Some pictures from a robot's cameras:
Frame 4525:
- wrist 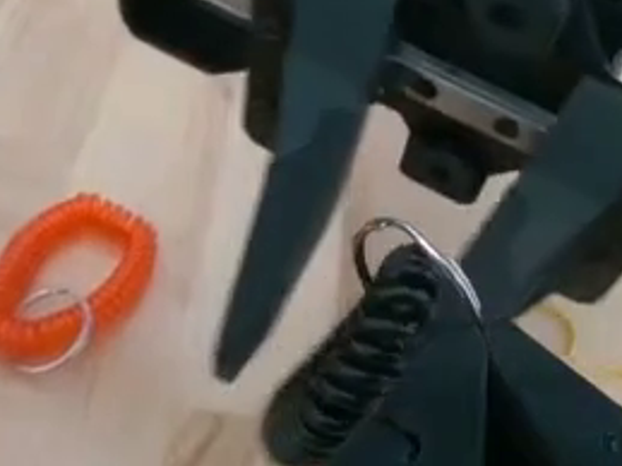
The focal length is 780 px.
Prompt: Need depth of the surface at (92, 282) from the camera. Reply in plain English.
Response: From where the picture was taken, the surface at (92, 282) is about 24.4 cm away.

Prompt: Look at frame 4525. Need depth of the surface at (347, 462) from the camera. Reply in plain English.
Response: The camera sees the surface at (347, 462) at a depth of 6.6 cm.

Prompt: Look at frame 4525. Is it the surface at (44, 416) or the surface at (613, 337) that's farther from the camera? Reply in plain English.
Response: Given the surface at (44, 416) and the surface at (613, 337), the farther one from the lens is the surface at (613, 337).

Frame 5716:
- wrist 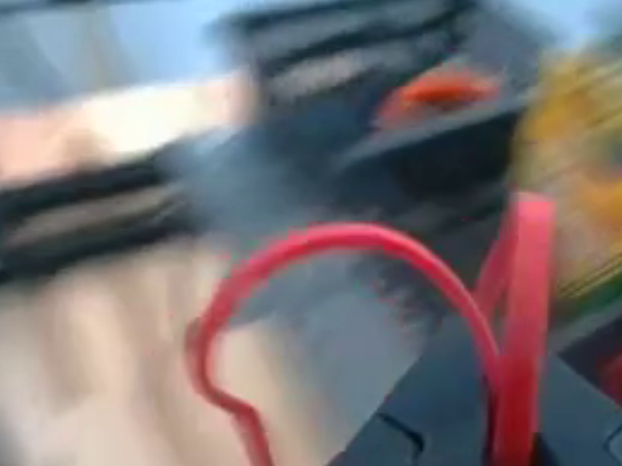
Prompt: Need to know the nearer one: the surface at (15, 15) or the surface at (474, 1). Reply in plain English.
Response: Looking at the surface at (15, 15) and the surface at (474, 1), what sits nearer the lens is the surface at (474, 1).

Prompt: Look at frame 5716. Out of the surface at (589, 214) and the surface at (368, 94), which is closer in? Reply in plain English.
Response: Out of the surface at (589, 214) and the surface at (368, 94), closest to the camera is the surface at (589, 214).

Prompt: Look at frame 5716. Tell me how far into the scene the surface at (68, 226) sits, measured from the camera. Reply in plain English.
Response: Relative to the camera, the surface at (68, 226) sits at a depth of 50.8 cm.

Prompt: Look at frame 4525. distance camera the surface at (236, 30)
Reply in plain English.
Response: The picture puts the surface at (236, 30) at a depth of 20.0 cm.

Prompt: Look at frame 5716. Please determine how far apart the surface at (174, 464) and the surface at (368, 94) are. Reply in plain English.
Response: Measured point to point, the surface at (174, 464) and the surface at (368, 94) are 21.4 cm apart.

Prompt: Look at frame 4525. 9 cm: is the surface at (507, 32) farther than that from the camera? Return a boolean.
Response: true

